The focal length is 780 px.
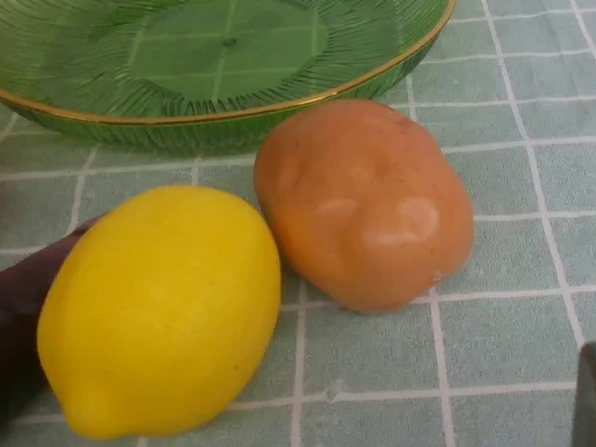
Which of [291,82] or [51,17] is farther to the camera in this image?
[51,17]

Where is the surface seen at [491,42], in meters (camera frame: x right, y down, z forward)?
(0.099, -0.093, 0.394)

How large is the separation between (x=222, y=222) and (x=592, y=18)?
26.0cm

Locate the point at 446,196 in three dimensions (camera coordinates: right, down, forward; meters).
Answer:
(0.048, -0.009, 0.250)

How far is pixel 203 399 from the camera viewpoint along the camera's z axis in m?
0.227

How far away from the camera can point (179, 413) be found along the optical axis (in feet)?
0.740

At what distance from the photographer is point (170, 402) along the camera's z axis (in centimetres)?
22.2

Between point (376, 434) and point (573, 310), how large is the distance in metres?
0.084

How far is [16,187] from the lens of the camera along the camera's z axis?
0.354 m

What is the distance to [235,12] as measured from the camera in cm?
44.2

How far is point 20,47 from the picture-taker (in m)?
0.413

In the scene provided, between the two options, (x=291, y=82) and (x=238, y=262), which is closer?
(x=238, y=262)

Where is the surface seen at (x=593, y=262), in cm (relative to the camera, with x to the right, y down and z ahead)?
(11.0, 1.5, 28.1)

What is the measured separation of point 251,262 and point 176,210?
0.027 meters

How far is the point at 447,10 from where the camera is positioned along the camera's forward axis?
34.5 centimetres

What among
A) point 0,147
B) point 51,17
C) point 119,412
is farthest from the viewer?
point 51,17

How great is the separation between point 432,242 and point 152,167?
0.157 metres

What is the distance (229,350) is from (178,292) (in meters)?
0.023

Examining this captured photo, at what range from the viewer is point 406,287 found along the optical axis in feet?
0.808

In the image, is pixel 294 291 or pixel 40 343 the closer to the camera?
pixel 40 343

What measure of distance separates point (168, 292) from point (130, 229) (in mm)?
25

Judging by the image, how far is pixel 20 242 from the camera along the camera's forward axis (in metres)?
0.329

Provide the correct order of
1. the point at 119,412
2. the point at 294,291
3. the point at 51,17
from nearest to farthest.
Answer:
the point at 119,412
the point at 294,291
the point at 51,17
